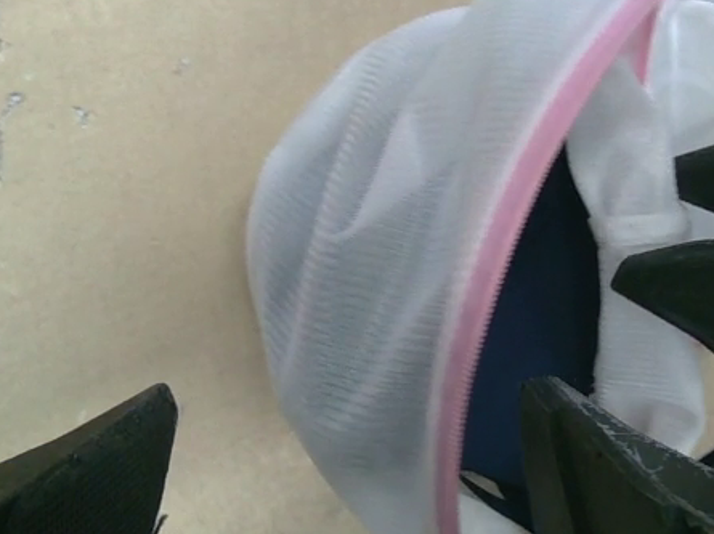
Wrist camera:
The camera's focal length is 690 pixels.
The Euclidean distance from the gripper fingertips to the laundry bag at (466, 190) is 5.0 cm.
